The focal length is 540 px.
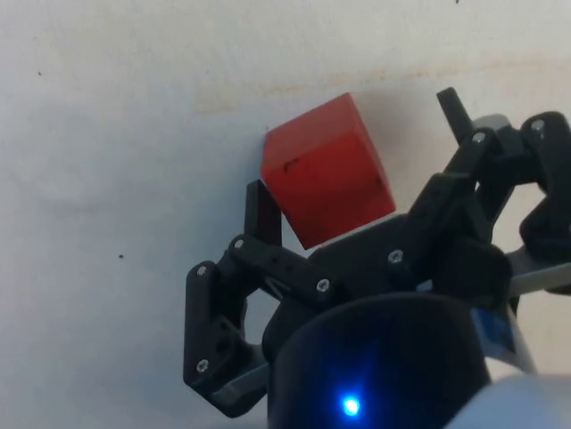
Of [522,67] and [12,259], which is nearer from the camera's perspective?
[522,67]

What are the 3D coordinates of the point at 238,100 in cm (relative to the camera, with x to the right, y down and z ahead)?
(-2.5, -6.4, 28.4)

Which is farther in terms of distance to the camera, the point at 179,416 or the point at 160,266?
the point at 179,416

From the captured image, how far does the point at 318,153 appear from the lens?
245 millimetres

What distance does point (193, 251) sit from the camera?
0.333 metres

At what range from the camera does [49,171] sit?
30.7cm

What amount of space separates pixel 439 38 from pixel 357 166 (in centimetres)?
7.9

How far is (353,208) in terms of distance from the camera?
258 millimetres

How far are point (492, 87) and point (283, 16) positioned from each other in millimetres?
112

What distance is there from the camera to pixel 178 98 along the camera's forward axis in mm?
284

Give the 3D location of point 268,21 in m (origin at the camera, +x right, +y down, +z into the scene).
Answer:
(-0.009, -0.098, 0.264)

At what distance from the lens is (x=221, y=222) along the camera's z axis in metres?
0.322

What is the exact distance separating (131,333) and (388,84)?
23.2 cm

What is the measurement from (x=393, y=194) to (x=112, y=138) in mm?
159

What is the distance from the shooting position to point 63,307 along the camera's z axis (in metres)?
0.357

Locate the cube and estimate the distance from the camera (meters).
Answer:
(326, 171), 0.249 meters

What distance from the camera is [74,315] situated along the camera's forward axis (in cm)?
36.0

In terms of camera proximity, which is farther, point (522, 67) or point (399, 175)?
point (399, 175)
